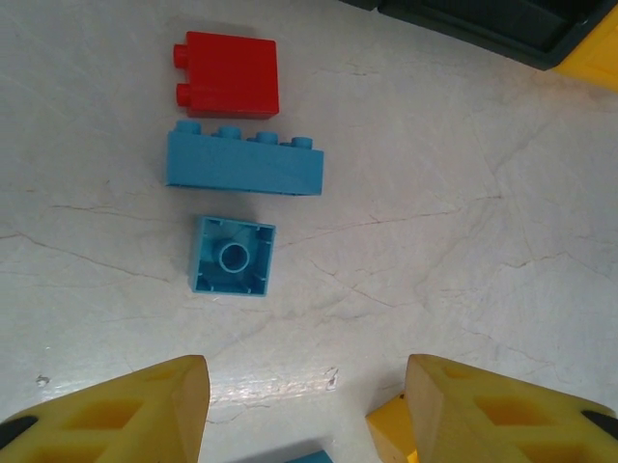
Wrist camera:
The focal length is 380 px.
Q1. I'd like to know the width of the red brick at (229, 76).
A1. 39 millimetres

Q2. How far away does the small blue brick at (233, 255) sit from the point where this was shot?
A2. 170 millimetres

Q3. So how far away from us is the long blue brick at (243, 164) in this picture?
A3. 149 millimetres

